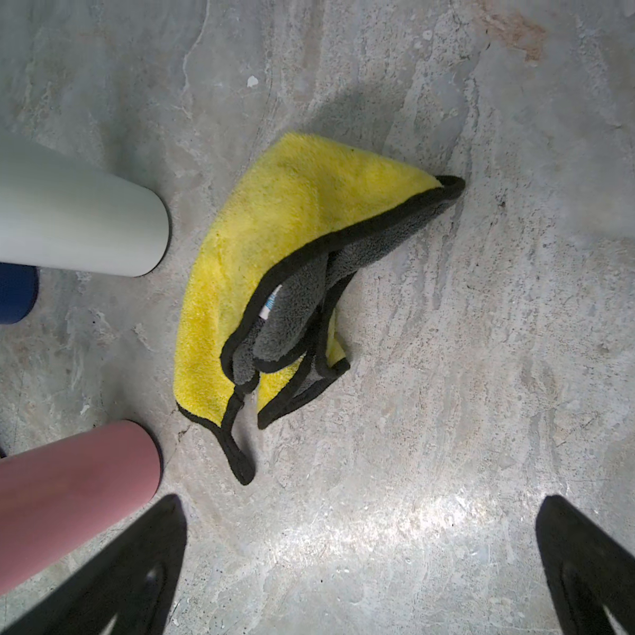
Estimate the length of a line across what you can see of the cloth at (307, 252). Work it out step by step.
Actual size ≈ 19.3 cm
Edge pixels: (198, 422), (371, 153)
Size in pixels = √((371 - 198)² + (422 - 153)²) = 320 px
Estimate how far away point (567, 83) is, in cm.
20.7
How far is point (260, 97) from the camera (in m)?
0.26
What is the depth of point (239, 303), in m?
0.20
